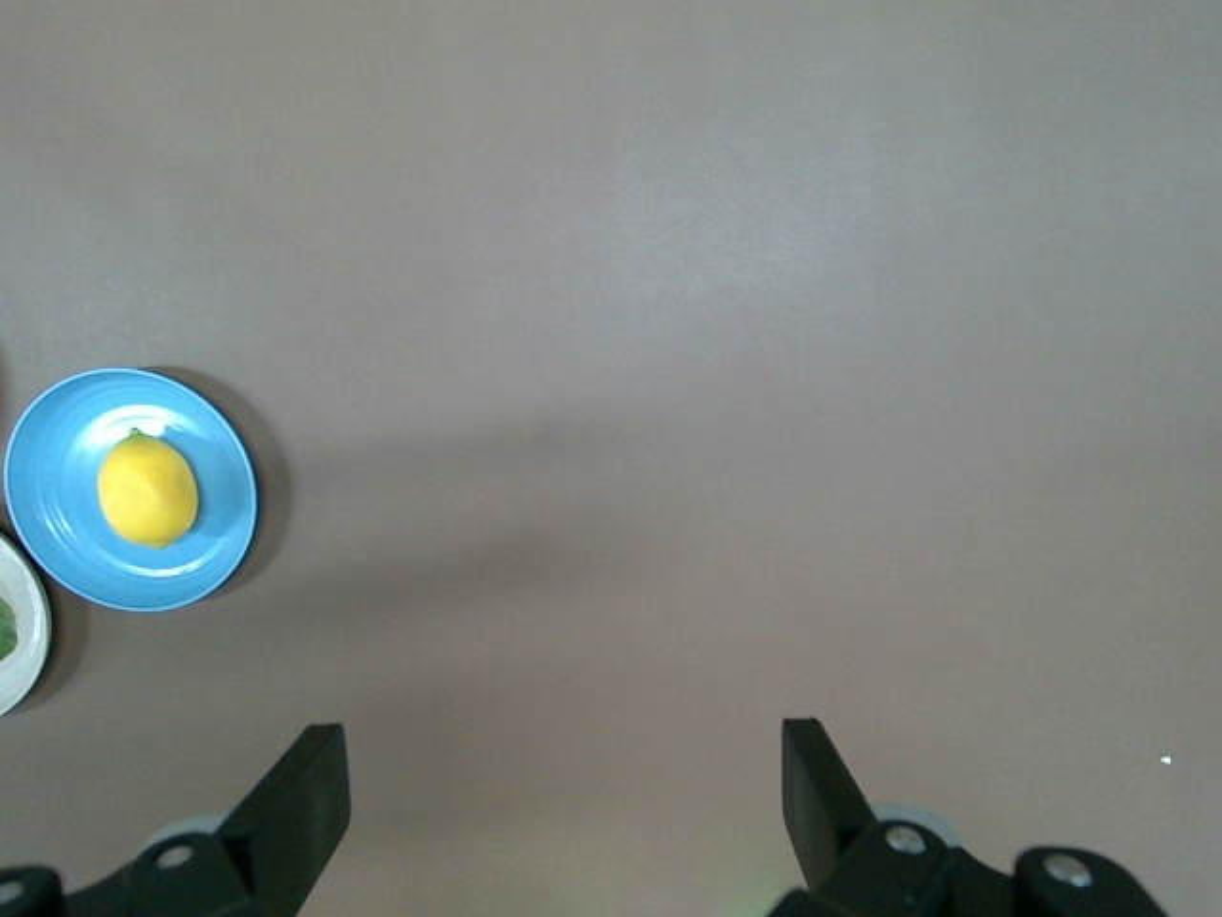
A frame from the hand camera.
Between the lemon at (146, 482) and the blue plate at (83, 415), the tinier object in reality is the lemon.
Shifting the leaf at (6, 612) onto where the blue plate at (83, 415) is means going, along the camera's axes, 8 cm right, 16 cm up and 3 cm back.
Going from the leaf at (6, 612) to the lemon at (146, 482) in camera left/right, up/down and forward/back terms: 16 cm right, 11 cm up and 6 cm back.
